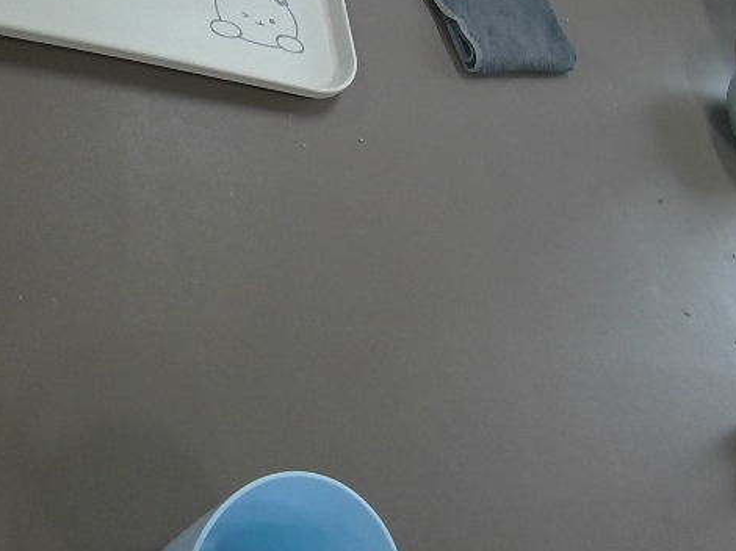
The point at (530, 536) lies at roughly 383 millimeters from the camera.
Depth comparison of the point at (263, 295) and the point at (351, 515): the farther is the point at (263, 295).
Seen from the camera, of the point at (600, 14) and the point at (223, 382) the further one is the point at (600, 14).
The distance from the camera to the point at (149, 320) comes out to 314 millimeters.
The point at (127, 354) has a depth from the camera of 303 millimeters.
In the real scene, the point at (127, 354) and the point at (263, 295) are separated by 74 millimeters, point to point.
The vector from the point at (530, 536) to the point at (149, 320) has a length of 222 millimeters.
